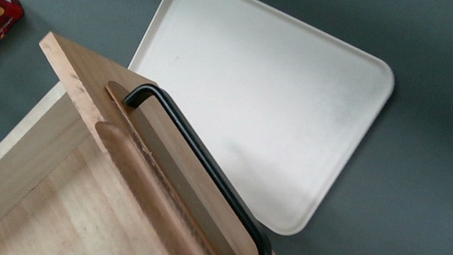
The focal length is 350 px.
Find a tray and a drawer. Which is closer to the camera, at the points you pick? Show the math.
Tray: at (273, 96), depth ≈ 50.4 cm
Drawer: at (81, 241), depth ≈ 34.4 cm
Depths: 34.4 < 50.4
Answer: drawer
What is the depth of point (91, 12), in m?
0.619
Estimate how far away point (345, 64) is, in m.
0.470
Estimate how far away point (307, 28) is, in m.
0.487
